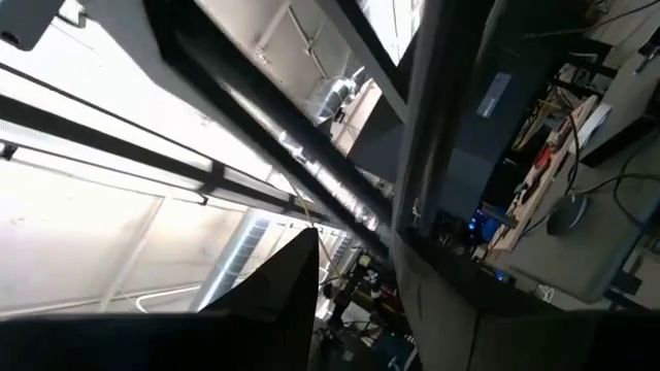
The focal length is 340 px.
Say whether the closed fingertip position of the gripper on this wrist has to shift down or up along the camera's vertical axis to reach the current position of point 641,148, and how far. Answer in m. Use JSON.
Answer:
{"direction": "up", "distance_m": 0.073}

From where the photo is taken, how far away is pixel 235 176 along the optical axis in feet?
6.158

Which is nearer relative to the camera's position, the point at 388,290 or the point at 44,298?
the point at 388,290

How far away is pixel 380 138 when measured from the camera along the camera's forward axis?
0.862 metres

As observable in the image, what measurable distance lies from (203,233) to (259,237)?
1.699ft

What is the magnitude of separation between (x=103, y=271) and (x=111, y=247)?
17.1 centimetres

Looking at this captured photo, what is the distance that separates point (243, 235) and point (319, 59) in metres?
1.858

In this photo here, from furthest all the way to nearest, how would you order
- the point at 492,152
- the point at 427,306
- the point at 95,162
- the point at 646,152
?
the point at 95,162
the point at 492,152
the point at 646,152
the point at 427,306

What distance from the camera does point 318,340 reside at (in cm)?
111.5

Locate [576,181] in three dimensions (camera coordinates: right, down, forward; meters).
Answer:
(0.484, -0.008, 0.641)

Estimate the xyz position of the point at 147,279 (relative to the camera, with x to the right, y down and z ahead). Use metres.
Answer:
(-1.384, 0.724, 2.562)

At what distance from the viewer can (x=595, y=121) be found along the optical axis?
65.8 centimetres

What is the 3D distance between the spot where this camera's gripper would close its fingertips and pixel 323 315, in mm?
1166

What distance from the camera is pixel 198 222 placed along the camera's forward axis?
2.838 m

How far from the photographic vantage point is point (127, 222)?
2.231 metres

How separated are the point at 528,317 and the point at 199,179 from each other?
169.2 centimetres

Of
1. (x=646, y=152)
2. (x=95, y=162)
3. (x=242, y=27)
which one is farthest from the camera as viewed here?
(x=242, y=27)

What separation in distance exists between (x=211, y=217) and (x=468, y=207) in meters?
2.607

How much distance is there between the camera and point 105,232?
2124 millimetres

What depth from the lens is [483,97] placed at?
0.776 meters

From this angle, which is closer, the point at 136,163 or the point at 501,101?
the point at 501,101

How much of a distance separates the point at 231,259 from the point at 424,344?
3132 mm

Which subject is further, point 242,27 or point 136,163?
point 242,27

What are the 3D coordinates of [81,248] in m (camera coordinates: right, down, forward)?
(-1.499, 0.384, 2.021)

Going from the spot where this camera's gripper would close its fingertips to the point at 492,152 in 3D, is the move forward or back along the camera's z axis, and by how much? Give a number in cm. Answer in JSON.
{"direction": "forward", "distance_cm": 64.0}

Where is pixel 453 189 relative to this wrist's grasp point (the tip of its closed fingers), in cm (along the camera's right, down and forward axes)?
(27.1, -1.2, 63.8)

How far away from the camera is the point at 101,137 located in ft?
3.501
